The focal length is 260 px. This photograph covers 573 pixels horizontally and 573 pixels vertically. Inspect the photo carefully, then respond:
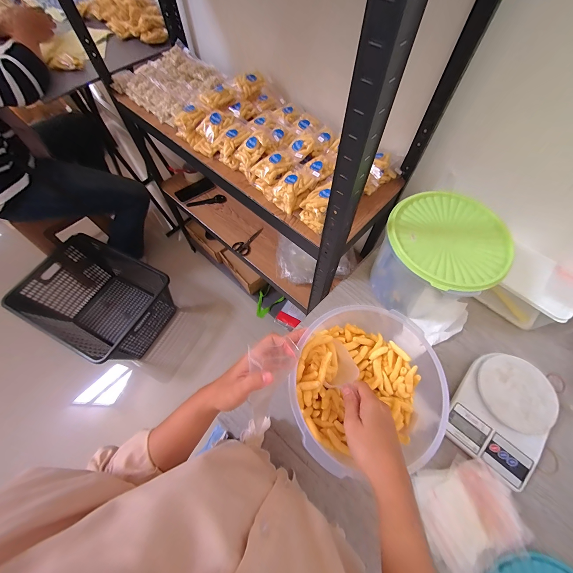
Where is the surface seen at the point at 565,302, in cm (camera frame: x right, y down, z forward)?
(54.5, 3.2, 50.5)

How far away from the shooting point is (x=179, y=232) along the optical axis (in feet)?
5.374

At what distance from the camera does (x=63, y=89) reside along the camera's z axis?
2.633 ft

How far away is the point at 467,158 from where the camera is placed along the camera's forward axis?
0.561m

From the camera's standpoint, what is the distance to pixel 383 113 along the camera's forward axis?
0.995 ft

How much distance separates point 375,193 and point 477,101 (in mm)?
239

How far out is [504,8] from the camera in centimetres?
41.0

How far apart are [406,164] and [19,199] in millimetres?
1384

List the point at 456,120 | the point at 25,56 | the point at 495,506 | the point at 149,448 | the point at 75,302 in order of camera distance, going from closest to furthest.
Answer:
the point at 149,448 < the point at 495,506 < the point at 456,120 < the point at 25,56 < the point at 75,302

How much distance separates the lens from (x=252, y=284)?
124.0 cm

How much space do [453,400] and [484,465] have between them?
0.106m

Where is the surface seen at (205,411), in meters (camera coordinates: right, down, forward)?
(-0.097, 0.149, 0.308)

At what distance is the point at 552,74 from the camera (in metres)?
0.436

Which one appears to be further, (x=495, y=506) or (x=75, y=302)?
(x=75, y=302)

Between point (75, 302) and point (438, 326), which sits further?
point (75, 302)

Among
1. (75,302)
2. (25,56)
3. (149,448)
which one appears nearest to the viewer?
(149,448)

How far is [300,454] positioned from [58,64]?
4.516 ft

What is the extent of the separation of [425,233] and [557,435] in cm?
45.0

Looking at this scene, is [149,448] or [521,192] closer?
[149,448]

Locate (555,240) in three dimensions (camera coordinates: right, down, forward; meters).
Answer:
(0.529, -0.090, 0.509)

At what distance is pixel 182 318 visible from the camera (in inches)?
56.09

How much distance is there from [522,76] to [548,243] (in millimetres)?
311

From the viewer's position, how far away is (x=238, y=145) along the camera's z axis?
0.643 metres
